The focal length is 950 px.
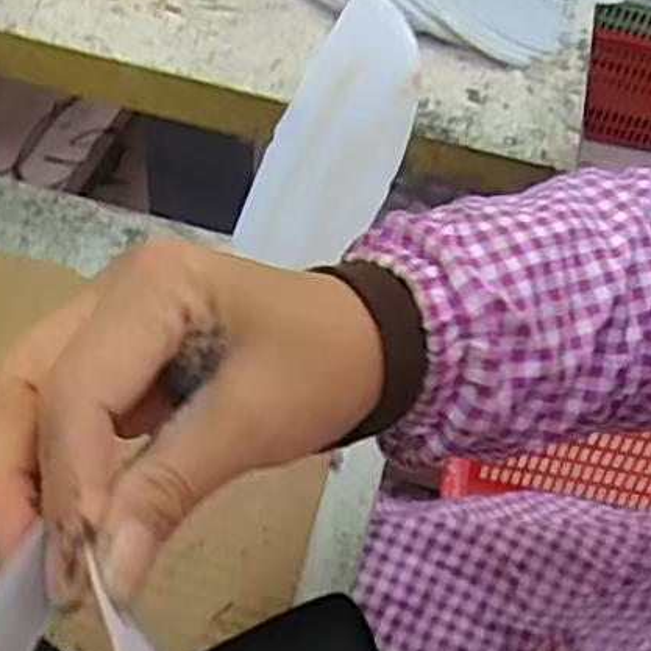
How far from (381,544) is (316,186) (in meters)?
0.201

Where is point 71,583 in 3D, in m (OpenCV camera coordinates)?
(-0.057, 0.057, 0.218)

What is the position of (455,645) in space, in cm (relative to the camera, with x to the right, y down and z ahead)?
(6.5, 16.0, 48.9)

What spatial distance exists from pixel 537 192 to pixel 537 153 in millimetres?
199

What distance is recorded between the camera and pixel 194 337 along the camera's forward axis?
0.239 m

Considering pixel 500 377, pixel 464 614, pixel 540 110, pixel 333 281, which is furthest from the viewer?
pixel 540 110

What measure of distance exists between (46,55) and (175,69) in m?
0.081

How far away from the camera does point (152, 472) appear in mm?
237

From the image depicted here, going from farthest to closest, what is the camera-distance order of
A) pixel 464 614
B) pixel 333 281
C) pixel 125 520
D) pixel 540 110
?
pixel 540 110 > pixel 464 614 > pixel 333 281 > pixel 125 520

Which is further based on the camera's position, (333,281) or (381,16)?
(381,16)

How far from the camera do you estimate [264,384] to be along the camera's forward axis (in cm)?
24.5

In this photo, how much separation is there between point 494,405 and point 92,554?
13.3 cm

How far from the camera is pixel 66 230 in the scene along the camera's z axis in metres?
0.566

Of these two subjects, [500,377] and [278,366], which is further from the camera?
[500,377]

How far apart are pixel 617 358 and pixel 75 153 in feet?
4.553

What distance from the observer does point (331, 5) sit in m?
0.602

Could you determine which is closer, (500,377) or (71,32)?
(500,377)

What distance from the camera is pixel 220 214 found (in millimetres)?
991

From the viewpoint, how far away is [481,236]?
0.305 meters

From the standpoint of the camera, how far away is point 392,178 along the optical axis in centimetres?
54.7

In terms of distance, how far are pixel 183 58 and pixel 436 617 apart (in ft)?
1.150

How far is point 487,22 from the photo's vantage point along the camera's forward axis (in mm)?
599

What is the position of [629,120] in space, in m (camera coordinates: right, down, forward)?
(0.526, -0.353, 1.602)
